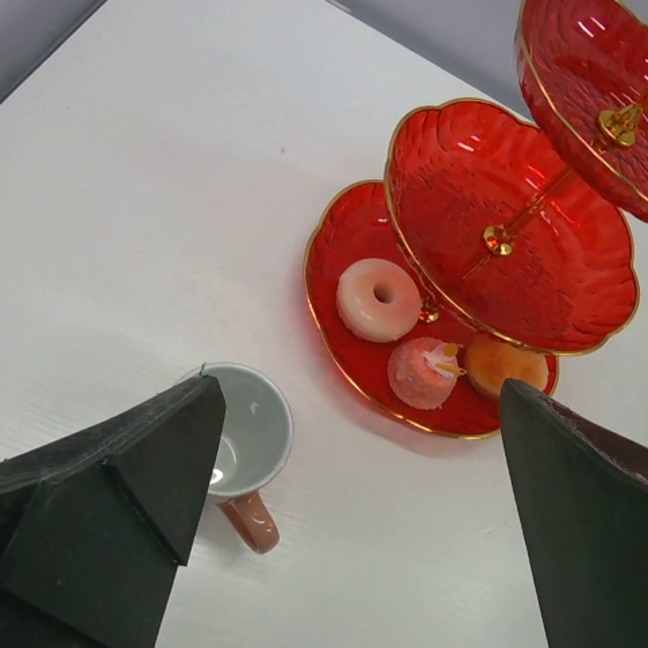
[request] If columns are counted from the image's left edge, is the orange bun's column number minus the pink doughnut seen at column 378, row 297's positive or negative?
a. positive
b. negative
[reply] a.
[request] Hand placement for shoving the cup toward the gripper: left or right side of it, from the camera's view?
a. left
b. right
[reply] a.
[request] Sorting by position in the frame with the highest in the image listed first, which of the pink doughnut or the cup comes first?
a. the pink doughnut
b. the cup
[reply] a.
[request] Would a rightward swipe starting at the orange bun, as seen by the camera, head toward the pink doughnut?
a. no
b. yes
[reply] a.
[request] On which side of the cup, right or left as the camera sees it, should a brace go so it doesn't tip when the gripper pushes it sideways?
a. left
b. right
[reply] a.
